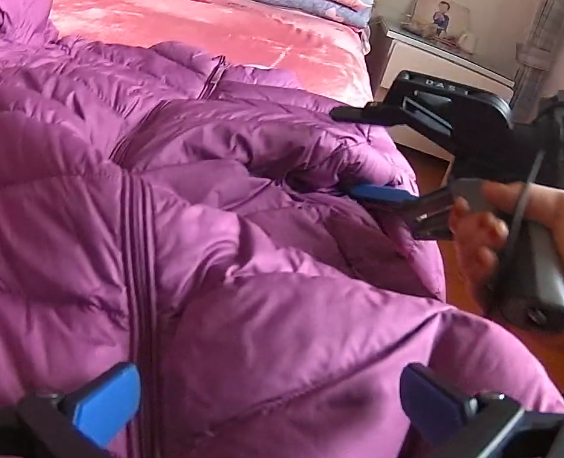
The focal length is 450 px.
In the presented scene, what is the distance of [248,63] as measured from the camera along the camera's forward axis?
74.3 centimetres

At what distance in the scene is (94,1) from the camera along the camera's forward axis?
90.8 centimetres

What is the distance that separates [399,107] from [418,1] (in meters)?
1.626

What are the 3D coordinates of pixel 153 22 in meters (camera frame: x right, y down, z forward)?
(-0.263, -0.433, 0.837)

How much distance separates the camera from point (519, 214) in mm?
240

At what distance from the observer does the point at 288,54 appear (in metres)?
0.844

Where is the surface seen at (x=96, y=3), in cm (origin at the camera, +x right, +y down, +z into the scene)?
(-42.9, -53.7, 89.5)

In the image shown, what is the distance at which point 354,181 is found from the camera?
0.358 m

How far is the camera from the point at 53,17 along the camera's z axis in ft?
2.447

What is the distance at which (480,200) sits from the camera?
261 mm

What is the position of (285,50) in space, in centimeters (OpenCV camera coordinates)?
(0.9, -36.8, 87.2)

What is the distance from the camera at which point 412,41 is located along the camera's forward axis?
4.571 feet

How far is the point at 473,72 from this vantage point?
1409mm

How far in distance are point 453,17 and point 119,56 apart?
1.584 m

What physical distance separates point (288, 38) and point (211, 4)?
328 mm
